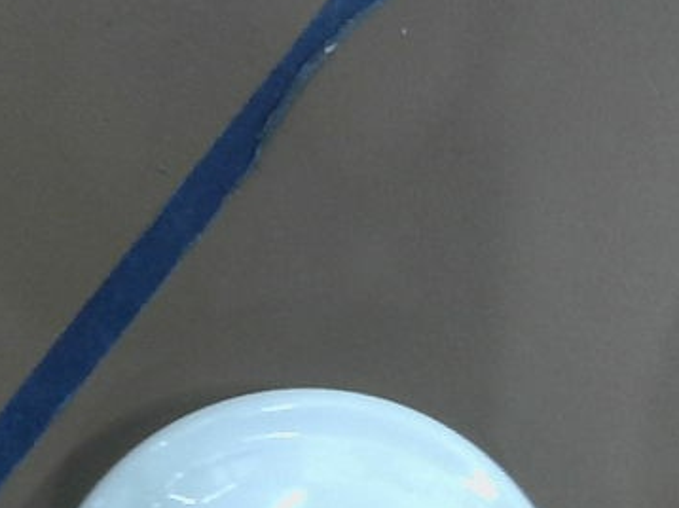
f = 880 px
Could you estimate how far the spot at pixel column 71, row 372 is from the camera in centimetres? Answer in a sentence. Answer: Its depth is about 18.4 centimeters.
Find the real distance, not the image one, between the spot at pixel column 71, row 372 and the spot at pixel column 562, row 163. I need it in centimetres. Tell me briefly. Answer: Estimated: 11.2 centimeters.
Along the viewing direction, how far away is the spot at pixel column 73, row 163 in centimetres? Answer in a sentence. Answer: I'd estimate 18.0 centimeters.
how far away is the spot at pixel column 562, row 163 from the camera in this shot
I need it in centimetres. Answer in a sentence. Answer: It's 18.6 centimeters away.
